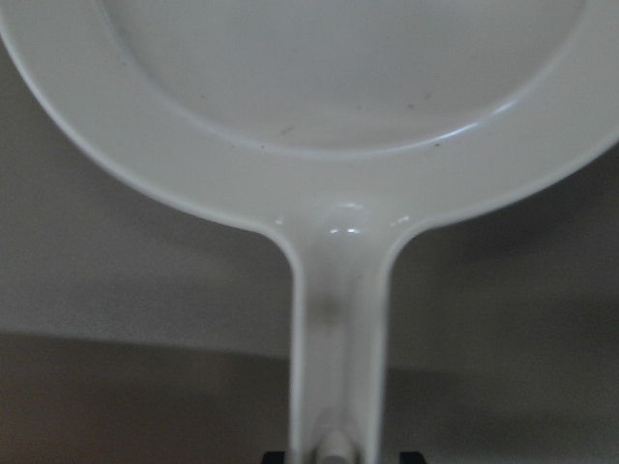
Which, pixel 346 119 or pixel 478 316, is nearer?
pixel 346 119

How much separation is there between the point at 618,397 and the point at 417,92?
189 millimetres

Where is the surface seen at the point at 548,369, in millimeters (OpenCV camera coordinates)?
(120, 68, 226)

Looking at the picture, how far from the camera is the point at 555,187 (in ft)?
0.64

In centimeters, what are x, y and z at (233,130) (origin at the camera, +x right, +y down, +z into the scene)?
(-3.0, -4.1, 17.8)

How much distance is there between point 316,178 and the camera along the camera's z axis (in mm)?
169

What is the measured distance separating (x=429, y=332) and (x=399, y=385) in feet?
0.12

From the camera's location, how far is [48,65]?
0.536ft

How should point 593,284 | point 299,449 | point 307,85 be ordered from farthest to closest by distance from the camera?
point 593,284, point 307,85, point 299,449

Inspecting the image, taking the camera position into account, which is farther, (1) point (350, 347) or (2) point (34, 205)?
(2) point (34, 205)

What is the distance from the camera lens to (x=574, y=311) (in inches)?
8.42

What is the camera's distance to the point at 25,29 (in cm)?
16.4

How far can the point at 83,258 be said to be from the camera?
0.728 ft

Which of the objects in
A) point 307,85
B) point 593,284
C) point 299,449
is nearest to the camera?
point 299,449

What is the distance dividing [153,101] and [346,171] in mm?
80

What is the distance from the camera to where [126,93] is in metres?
0.17

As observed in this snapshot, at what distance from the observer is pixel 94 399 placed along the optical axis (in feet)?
0.83

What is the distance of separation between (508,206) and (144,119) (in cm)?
15.6

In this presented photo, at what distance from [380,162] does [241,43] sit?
2.84 inches

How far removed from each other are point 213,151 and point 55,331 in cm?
14.5

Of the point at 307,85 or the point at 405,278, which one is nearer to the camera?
the point at 307,85

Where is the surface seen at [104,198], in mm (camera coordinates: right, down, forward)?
(-96, -17, 210)

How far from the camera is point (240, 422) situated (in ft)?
0.83
